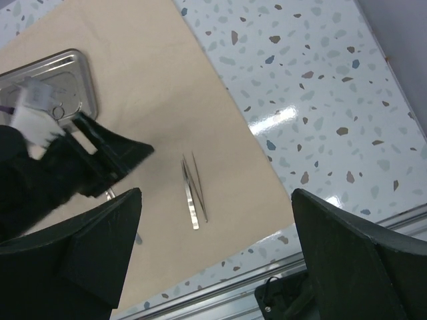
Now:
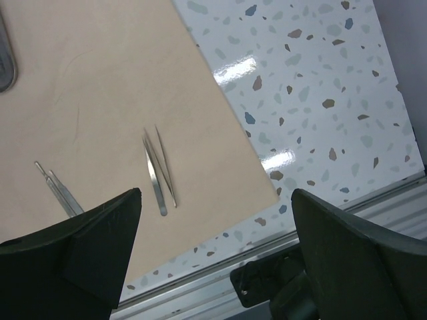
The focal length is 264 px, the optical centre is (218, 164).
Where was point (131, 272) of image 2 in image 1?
[165, 281]
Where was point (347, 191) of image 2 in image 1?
[368, 212]
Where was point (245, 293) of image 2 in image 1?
[269, 310]
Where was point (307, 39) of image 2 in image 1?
[318, 78]
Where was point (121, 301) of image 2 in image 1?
[155, 309]
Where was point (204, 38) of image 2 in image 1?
[232, 82]
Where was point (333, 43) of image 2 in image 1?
[343, 80]
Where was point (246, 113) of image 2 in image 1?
[268, 141]
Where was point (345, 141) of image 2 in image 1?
[362, 165]
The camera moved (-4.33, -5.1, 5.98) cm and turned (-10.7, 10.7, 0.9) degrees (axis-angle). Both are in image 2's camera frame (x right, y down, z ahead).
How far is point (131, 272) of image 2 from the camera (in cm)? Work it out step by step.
Same point in image 1: (165, 281)
Lens distortion: small
Corrected for the turn = (165, 281) rotated by (10.7, -10.7, -0.9) degrees = (118, 232)
Parallax in y = 232 - 272 = -40 px
Pixels from centre = 232 - 164 = 68 px
Depth = (focal length · move down - pixels from centre · move ahead) / parallax = (264 · (-5.1) - 68 · 5.98) / (-40) = (-1346.4 - 406.64) / (-40) = -1753.04 / (-40) = 43.8 cm
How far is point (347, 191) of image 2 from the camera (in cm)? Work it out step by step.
Same point in image 1: (368, 212)
Lens distortion: small
Corrected for the turn = (368, 212) rotated by (10.7, -10.7, -0.9) degrees = (307, 158)
Parallax in x = 307 - 347 = -40 px
Pixels from centre = 307 - 218 = 89 px
Depth = (focal length · move right - pixels from centre · move ahead) / parallax = (264 · (-4.33) - 89 · 5.98) / (-40) = (-1143.12 - 532.22) / (-40) = -1675.34 / (-40) = 41.9 cm
